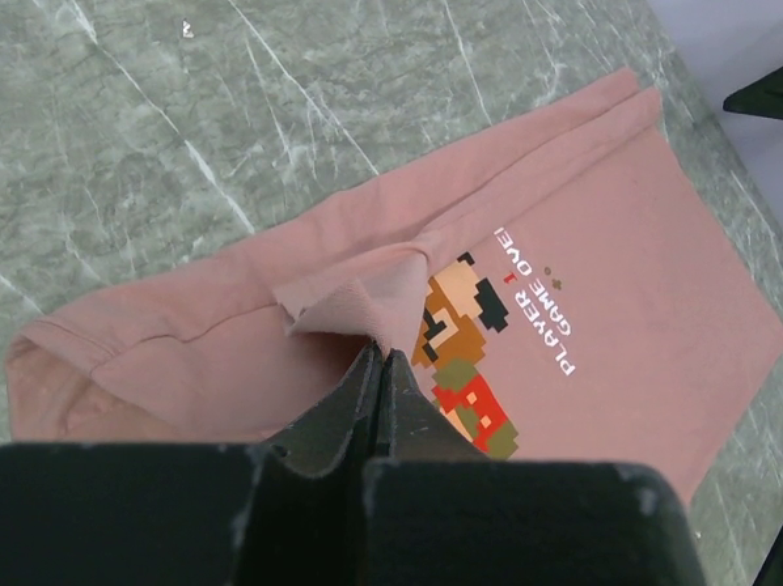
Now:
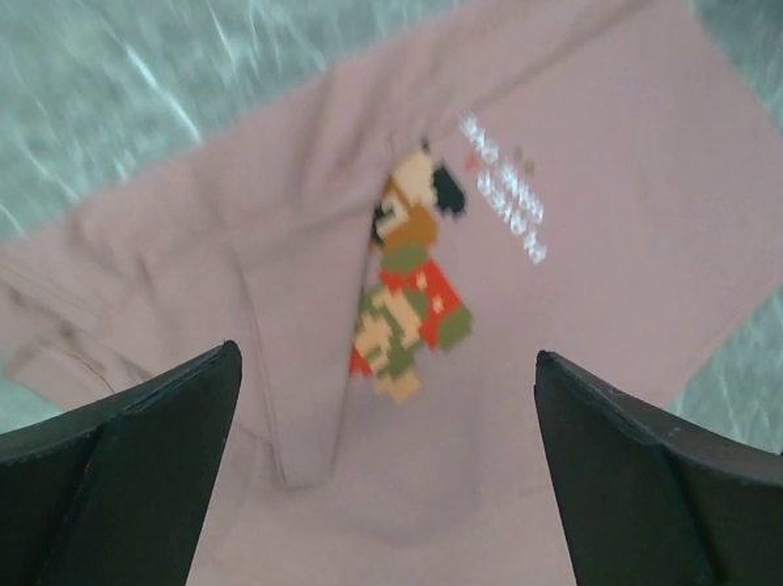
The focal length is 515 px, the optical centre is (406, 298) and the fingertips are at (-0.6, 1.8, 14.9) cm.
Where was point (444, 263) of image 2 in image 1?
[490, 377]
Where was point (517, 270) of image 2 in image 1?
[552, 381]
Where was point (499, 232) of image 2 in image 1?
[535, 343]
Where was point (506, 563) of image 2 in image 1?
out of view
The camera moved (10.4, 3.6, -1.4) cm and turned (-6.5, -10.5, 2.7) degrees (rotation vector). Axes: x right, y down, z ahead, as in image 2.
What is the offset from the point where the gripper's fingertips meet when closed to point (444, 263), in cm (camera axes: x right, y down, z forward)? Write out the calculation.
Same point in image 1: (490, 377)
Lens distortion: small
With the camera's turn undone = (490, 377) rotated by (6.5, 10.5, -2.7) degrees = (592, 314)
Parallax in x = 592 - 444 = 148 px
Pixels from centre = 592 - 406 = 186 px
Depth = (focal length * move right - pixels from centre * move ahead) / parallax = (515 * 10.4 - 186 * (-1.4)) / 148 = (5356 - (-260.4)) / 148 = 5616.4 / 148 = 37.9 cm
Right of the camera = (x - centre x) * depth / focal length = (444 - 406) * 37.9 / 515 = 2.8 cm
Down from the camera = (y - centre y) * depth / focal length = (263 - 298) * 37.9 / 515 = -2.6 cm
From the fingertips = (right, down, depth) - fingertips = (2.8, -2.6, 37.9) - (-0.6, 1.8, 14.9) = (3.4, -4.4, 23.0) cm
Is that point where the fingertips would close? no
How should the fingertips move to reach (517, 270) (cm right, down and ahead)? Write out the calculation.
Same point in image 1: (552, 381)
Lens distortion: small
With the camera's turn undone = (552, 381) rotated by (6.5, 10.5, -2.7) degrees = (661, 316)
Parallax in x = 661 - 517 = 144 px
Pixels from centre = 661 - 406 = 255 px
Depth = (focal length * move right - pixels from centre * move ahead) / parallax = (515 * 10.4 - 255 * (-1.4)) / 144 = (5356 - (-357)) / 144 = 5713 / 144 = 39.7 cm
Right of the camera = (x - centre x) * depth / focal length = (517 - 406) * 39.7 / 515 = 8.6 cm
Down from the camera = (y - centre y) * depth / focal length = (270 - 298) * 39.7 / 515 = -2.2 cm
From the fingertips = (right, down, depth) - fingertips = (8.6, -2.2, 39.7) - (-0.6, 1.8, 14.9) = (9.2, -4.0, 24.8) cm
Is that point where the fingertips would close? no
